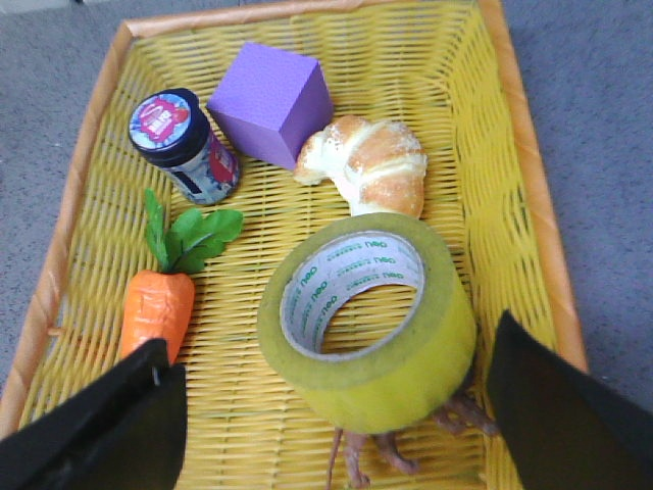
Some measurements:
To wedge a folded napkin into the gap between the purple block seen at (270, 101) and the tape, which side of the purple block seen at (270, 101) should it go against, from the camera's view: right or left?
right
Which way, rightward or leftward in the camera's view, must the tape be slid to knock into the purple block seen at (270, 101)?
leftward
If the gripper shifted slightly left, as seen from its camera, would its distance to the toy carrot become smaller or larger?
smaller
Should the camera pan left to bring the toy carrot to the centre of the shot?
yes
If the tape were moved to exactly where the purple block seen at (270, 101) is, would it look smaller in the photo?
yes
